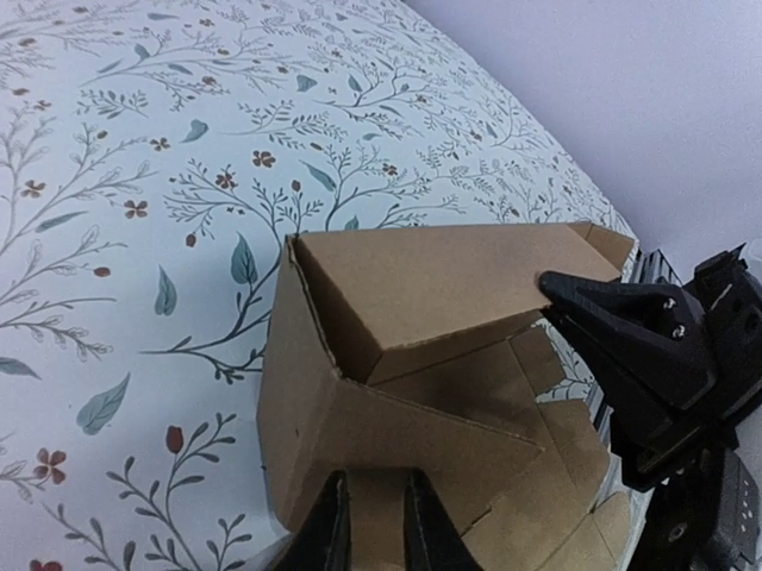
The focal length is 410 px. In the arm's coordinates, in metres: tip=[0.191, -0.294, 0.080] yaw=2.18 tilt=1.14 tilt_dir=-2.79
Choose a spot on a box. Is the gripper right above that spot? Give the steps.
Box: pixel (372, 399)
Going straight down, the gripper lands at: (357, 493)
Gap right in the picture ≈ -0.009 m, ignoring height (the point only appears right of the landing spot because of the viewpoint)
Gap up in the picture ≈ 0.019 m
Picture right, in the arm's axes = (cos(yaw), sin(yaw)) = (cos(2.18), sin(2.18)) = (-0.572, 0.820)
Picture up, in the arm's axes = (-sin(yaw), cos(yaw)) = (-0.820, -0.572)
Move = gap right × picture right + gap up × picture up = -0.009 × (-0.572, 0.820) + 0.019 × (-0.820, -0.572) = (-0.010, -0.018) m
Goal = tip + move = (0.191, -0.294) + (-0.010, -0.018) = (0.181, -0.312) m
Length of the move = √((-0.010)² + (-0.018)²) = 0.021 m
Lined up (within 0.02 m)? 0.021 ≥ 0.02, so no
